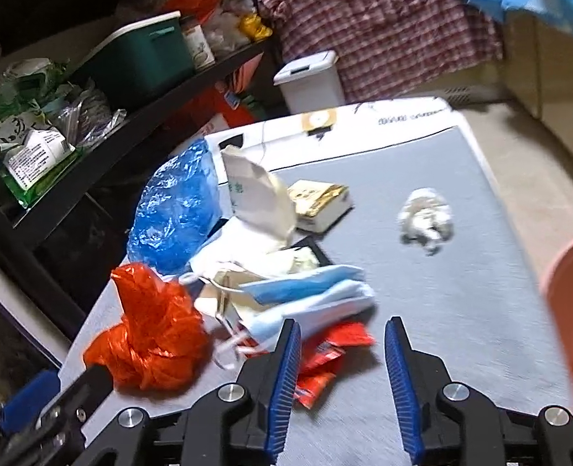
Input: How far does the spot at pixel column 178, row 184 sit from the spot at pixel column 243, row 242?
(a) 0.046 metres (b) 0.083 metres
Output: (b) 0.083 metres
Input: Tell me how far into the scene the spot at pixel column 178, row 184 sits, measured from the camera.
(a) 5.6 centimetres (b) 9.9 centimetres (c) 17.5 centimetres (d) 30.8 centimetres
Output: (d) 30.8 centimetres
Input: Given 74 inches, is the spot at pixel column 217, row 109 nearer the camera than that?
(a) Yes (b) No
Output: (a) Yes
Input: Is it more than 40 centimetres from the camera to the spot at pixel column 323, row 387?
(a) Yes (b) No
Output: (b) No
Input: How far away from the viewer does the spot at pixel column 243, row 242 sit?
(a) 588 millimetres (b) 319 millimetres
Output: (b) 319 millimetres
